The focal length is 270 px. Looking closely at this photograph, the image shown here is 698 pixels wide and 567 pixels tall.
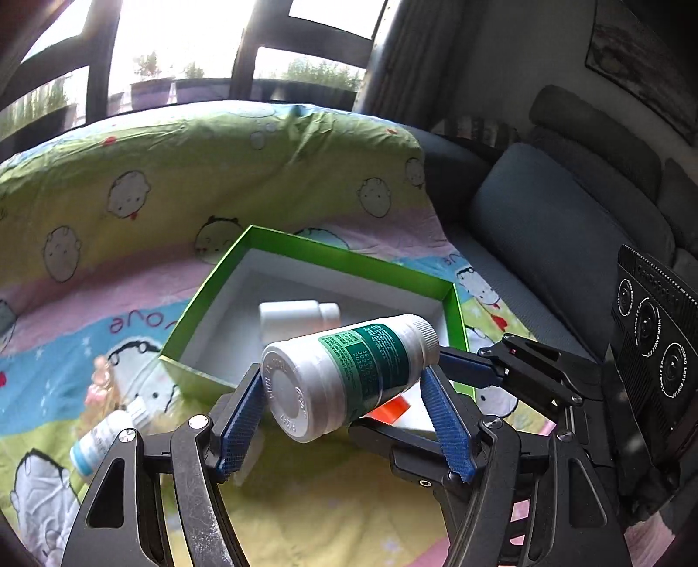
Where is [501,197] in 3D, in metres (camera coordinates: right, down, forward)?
(0.439, -0.286, 0.632)

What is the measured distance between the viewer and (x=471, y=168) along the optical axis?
2.285 ft

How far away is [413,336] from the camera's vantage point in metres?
0.121

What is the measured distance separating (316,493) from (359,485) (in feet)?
0.129

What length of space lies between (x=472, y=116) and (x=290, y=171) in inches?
31.28

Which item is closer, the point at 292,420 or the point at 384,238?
the point at 292,420

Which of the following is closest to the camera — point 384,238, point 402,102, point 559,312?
point 384,238

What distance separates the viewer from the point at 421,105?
912 mm

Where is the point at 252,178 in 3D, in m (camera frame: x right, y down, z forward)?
(-0.154, -0.196, 0.391)

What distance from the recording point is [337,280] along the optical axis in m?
0.353

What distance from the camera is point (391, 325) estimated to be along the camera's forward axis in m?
0.123

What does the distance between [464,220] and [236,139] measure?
0.659 meters

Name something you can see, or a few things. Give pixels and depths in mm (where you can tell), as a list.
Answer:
- grey sofa [558, 217]: 526 mm
- plain white bottle [299, 315]: 276 mm
- blue-labelled bottle [102, 441]
- open green box [305, 251]: 327 mm
- cartoon-print bedsheet [217, 174]: 355 mm
- green-labelled white bottle [349, 374]: 97 mm

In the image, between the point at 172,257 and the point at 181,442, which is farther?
the point at 172,257

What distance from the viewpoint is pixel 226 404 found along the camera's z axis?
0.278ft

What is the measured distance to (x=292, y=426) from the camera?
0.326 feet

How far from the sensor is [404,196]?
0.539m

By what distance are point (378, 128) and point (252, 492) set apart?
0.647 meters
